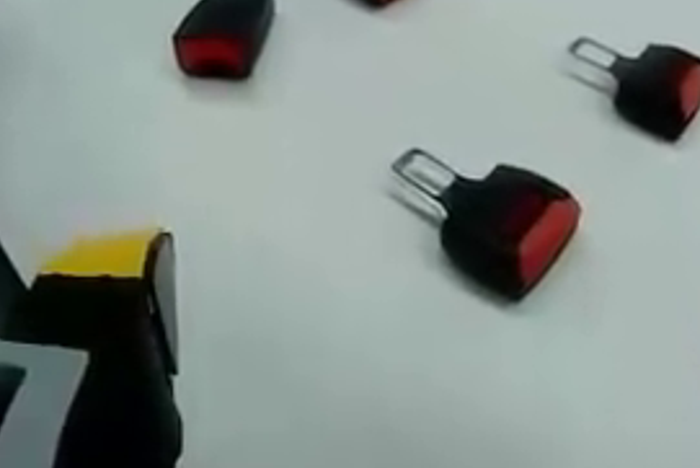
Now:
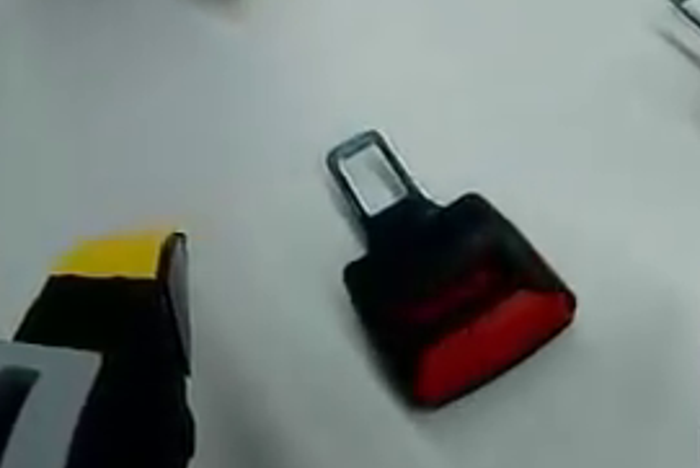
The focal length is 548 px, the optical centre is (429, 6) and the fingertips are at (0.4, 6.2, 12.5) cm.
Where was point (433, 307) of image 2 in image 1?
[510, 221]
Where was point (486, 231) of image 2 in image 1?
[521, 176]
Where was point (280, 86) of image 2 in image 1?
[316, 140]
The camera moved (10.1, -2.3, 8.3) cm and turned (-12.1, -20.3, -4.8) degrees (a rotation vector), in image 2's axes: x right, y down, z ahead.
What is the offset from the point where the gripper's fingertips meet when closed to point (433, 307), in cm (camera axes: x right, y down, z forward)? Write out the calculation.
In image 1: (510, 221)
Lens distortion: large, but it has little effect on this depth
Corrected for the turn = (510, 221) rotated by (12.1, 20.3, 4.8) degrees = (701, 126)
Disparity in x = 701 - 433 = 268 px
Pixels from centre = 701 - 429 = 272 px
Depth = (focal length * move right - pixels from centre * move ahead) / disparity = (548 * 10.1 - 272 * 8.3) / 268 = (5534.8 - 2257.6) / 268 = 3277.2 / 268 = 12.2 cm
Right of the camera: about 0.1 cm
Down from the camera: about 7.5 cm
From the fingertips = (right, down, depth) - fingertips = (0.1, 7.5, 12.2) - (0.4, 6.2, 12.5) = (-0.3, 1.3, -0.3) cm
Between the fingers? maybe
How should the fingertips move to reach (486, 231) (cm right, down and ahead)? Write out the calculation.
In image 1: (521, 176)
Lens distortion: large, but it has little effect on this depth
Corrected for the turn = (521, 176) rotated by (12.1, 20.3, 4.8) degrees = (722, 84)
Disparity in x = 722 - 486 = 236 px
Pixels from centre = 722 - 429 = 293 px
Depth = (focal length * move right - pixels from centre * move ahead) / disparity = (548 * 10.1 - 293 * 8.3) / 236 = (5534.8 - 2431.9) / 236 = 3102.9 / 236 = 13.1 cm
Right of the camera: about 1.5 cm
Down from the camera: about 5.7 cm
From the fingertips = (right, down, depth) - fingertips = (1.5, 5.7, 13.1) - (0.4, 6.2, 12.5) = (1.1, -0.5, 0.6) cm
Between the fingers? maybe
